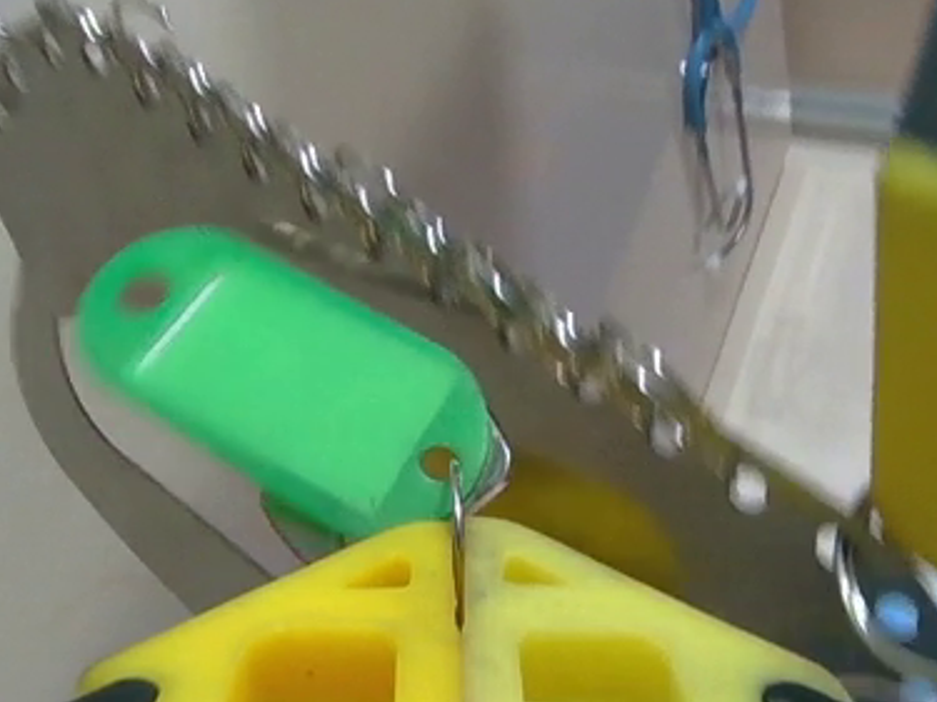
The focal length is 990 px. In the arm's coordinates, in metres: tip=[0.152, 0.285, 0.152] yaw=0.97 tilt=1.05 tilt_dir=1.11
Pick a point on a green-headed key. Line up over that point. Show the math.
Green-headed key: at (288, 385)
Spot straight below the gripper: (316, 515)
Offset right in the image ≈ 0.006 m (measured in the arm's xy plane; from this camera angle, the point appears left of the landing spot)
Offset up in the image ≈ 0.011 m
Image right, in the arm's axes = (cos(yaw), sin(yaw)) = (cos(0.97), sin(0.97)) = (0.565, 0.825)
Image up, in the arm's axes = (-sin(yaw), cos(yaw)) = (-0.825, 0.565)
Move = offset right × image right + offset up × image up = 0.006 × (0.565, 0.825) + 0.011 × (-0.825, 0.565) = (-0.006, 0.011) m
Goal = tip + move = (0.152, 0.285) + (-0.006, 0.011) = (0.146, 0.296) m
Length of the move = √((-0.006)² + 0.011²) = 0.013 m
Lined up before moving (within 0.02 m)? 0.013 < 0.02, so yes
